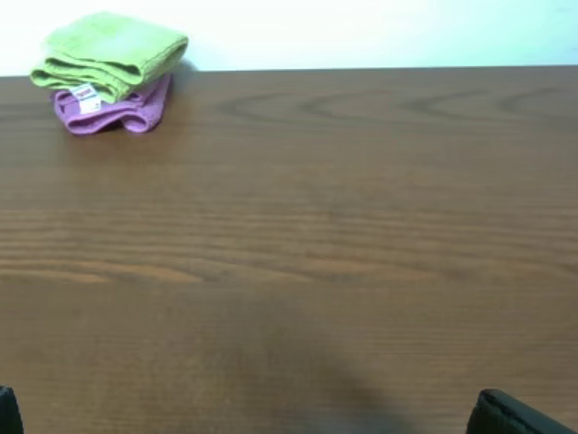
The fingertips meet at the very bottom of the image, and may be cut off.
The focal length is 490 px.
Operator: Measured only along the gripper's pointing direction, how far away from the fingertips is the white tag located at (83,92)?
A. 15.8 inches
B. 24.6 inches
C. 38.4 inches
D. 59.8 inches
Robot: A
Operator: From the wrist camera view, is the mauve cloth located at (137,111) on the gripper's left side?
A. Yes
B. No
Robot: A
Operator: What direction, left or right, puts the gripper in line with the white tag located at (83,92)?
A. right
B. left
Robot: B
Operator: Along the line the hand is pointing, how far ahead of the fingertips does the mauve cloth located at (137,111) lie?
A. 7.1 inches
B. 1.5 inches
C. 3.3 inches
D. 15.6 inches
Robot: D
